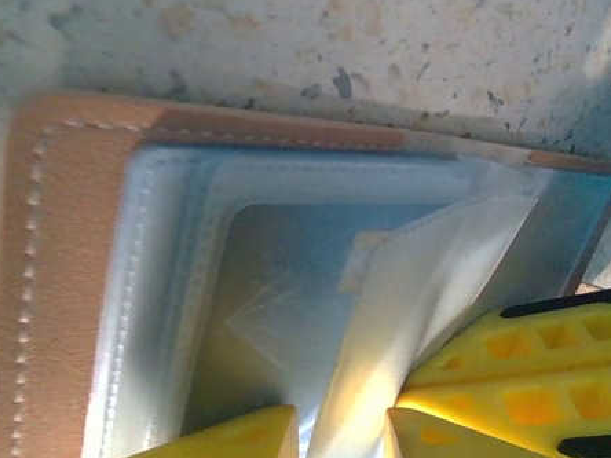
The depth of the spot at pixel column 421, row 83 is 9.2 centimetres.
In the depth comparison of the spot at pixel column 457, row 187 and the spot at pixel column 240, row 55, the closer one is the spot at pixel column 240, row 55.
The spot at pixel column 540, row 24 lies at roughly 10.4 centimetres from the camera.
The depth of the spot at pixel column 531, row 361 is 11.7 centimetres.
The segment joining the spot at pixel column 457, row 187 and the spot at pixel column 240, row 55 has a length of 5.3 centimetres.
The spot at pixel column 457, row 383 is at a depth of 11.6 centimetres.
